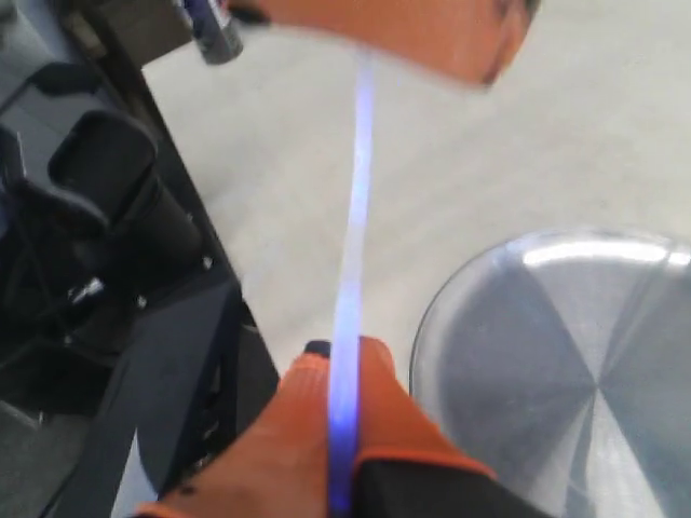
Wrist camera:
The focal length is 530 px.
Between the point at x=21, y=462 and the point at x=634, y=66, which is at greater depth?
the point at x=21, y=462

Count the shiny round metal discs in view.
One

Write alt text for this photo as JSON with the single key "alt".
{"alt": "Blurry close-up of orange gripper fingers and a bluish streak of light above a pale surface, with a shiny round metal disc at the right and dark equipment at the left"}

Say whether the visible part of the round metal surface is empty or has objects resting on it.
Empty

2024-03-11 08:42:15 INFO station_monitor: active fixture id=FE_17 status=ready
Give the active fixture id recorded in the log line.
FE_17

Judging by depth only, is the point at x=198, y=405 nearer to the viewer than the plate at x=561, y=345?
nope

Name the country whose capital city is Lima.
Lima is the capital of Peru.

